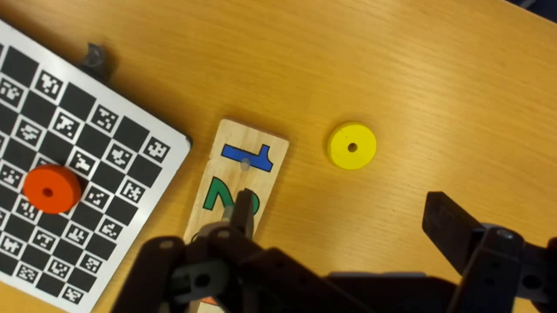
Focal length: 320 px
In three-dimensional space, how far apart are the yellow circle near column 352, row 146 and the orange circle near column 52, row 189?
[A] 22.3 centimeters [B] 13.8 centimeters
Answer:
A
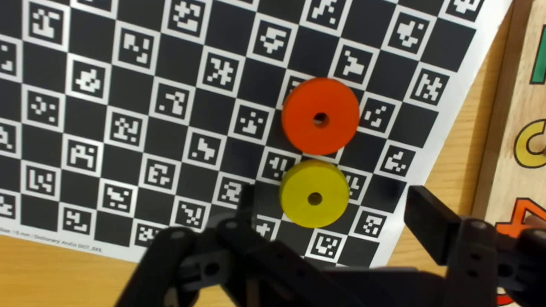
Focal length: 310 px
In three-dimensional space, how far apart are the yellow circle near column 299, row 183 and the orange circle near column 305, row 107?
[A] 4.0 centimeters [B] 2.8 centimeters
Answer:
A
